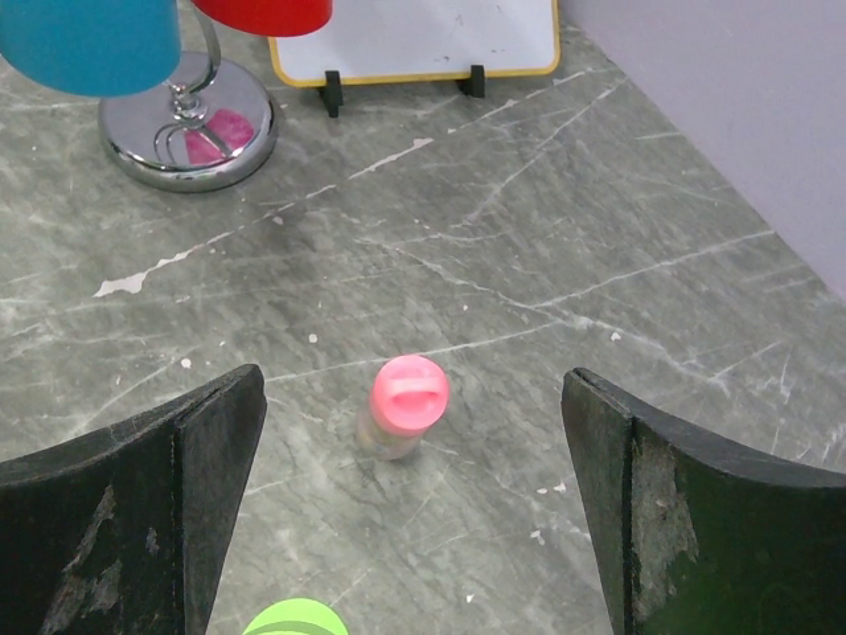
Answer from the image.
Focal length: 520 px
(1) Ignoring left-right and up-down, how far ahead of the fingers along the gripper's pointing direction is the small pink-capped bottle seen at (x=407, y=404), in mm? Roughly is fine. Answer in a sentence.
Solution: That'd be 57 mm.
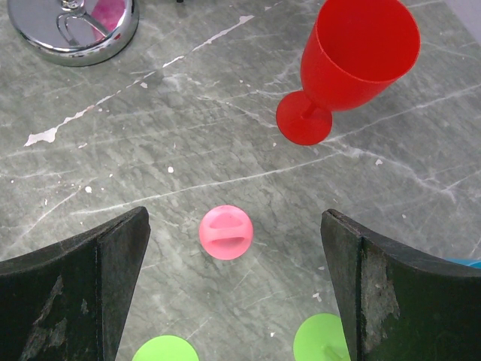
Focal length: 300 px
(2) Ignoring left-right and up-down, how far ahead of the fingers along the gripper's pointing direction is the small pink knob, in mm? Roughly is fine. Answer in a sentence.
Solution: That'd be 25 mm.
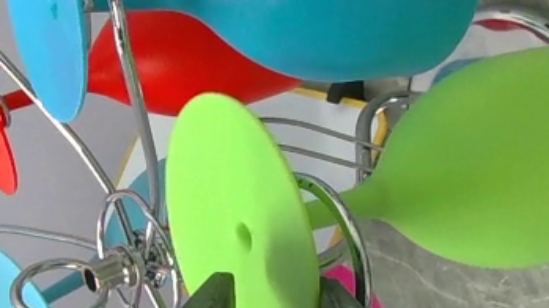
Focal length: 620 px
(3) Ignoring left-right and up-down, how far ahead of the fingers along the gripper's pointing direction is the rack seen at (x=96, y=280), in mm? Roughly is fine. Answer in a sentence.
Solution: That'd be 44 mm.
